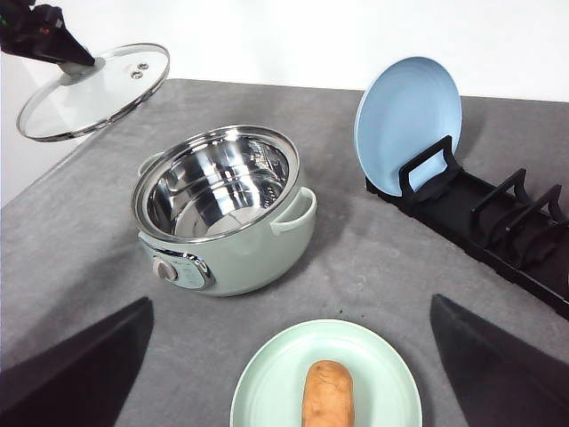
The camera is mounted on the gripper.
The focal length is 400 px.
which one is more distant pixel (x=76, y=295) or pixel (x=277, y=223)
pixel (x=76, y=295)
Distance of pixel (x=204, y=289) from the lens? Use cm. No need to be exact.
about 53 centimeters
Depth of pixel (x=433, y=286) from the viewer? Use cm. No need to be exact.
about 52 centimeters
Using depth, how far is pixel (x=433, y=286) from pixel (x=428, y=18)? Use cm. No need to be exact.
about 50 centimeters
Pixel (x=428, y=18) or pixel (x=374, y=273): which one is farther away from the camera?
pixel (x=428, y=18)
Let me know the depth of pixel (x=165, y=393). Use cm. No need to be exact.
about 49 centimeters
How distant is pixel (x=374, y=273) from pixel (x=165, y=393)? Use cm. No need to be exact.
about 31 centimeters
